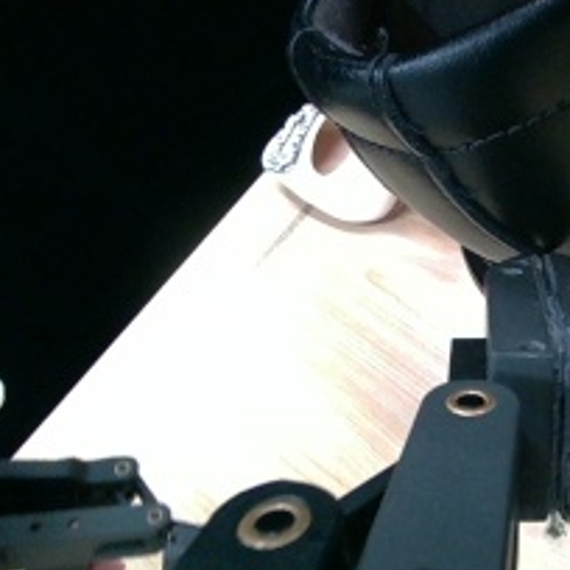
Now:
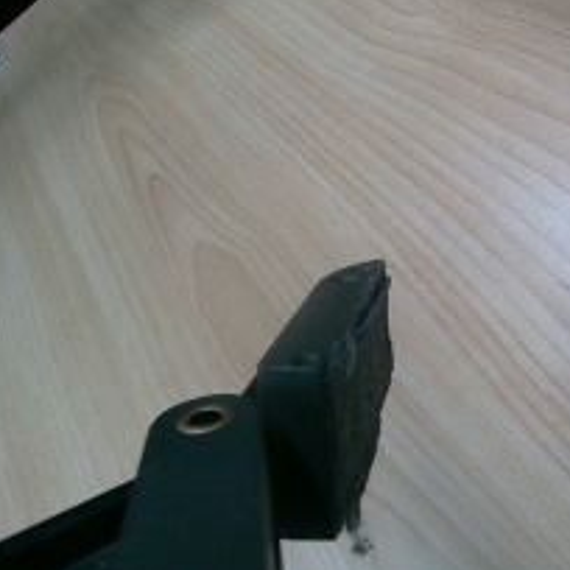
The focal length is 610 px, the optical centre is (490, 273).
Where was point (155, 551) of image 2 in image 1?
on the gripper
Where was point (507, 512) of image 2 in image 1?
out of view
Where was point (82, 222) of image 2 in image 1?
out of view
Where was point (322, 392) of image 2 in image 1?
on the gripper
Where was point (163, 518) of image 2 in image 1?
on the gripper
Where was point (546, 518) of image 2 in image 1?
out of view
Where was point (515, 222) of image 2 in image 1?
out of view
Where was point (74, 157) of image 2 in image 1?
out of view
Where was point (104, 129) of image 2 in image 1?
out of view
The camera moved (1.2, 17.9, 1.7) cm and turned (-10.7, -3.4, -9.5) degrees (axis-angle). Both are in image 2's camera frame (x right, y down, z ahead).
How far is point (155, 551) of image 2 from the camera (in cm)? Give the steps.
Match in image 1: it moves with the camera, so can't triangulate
Depth ≈ 5.1 cm
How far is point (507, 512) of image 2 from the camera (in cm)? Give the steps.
Match in image 1: out of view, so can't triangulate
Depth ≈ 15.1 cm
